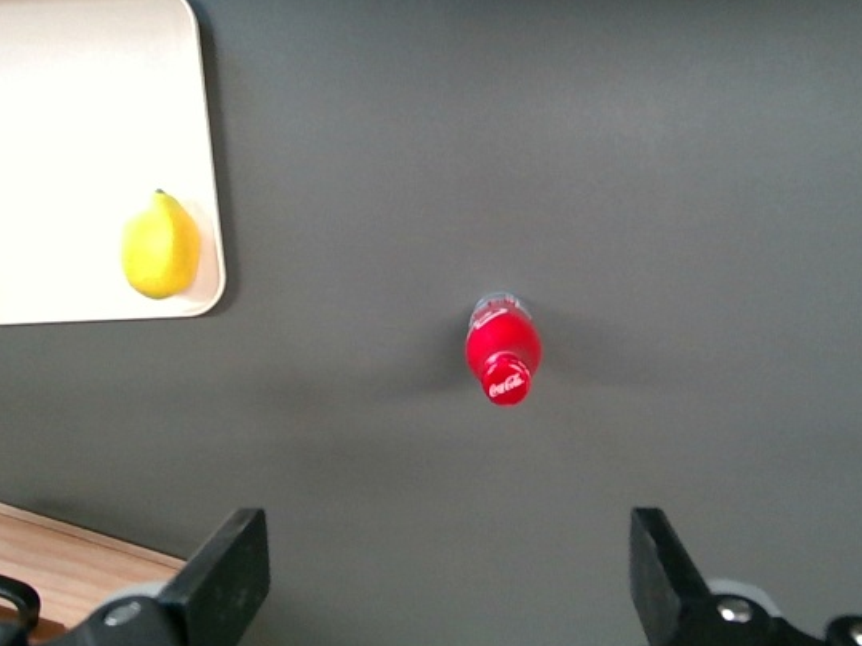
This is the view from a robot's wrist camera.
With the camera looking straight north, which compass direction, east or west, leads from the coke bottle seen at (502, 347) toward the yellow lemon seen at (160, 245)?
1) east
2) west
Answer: 2) west
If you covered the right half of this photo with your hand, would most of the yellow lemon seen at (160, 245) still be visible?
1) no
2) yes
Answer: 2) yes
